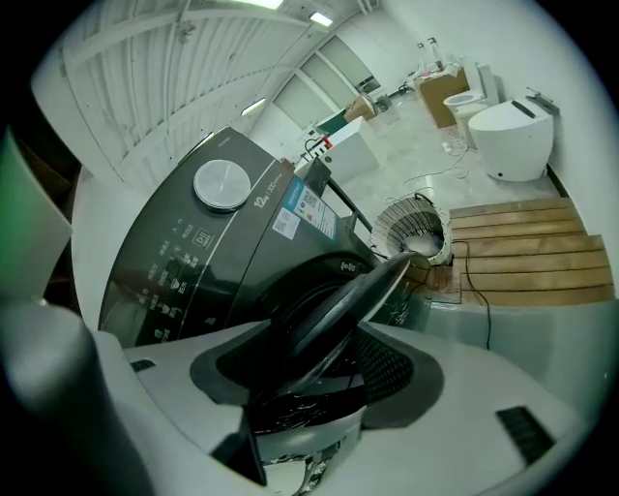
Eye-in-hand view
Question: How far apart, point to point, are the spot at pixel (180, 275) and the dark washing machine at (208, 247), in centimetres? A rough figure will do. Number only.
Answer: 4

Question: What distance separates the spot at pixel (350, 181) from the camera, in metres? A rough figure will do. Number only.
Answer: 2.44

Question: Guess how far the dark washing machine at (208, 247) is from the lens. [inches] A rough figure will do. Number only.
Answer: 6

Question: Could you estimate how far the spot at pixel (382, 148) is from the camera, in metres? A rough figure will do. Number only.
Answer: 2.13

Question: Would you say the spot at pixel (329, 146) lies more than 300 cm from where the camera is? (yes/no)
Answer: No.

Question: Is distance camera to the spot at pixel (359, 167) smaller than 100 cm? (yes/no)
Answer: No.

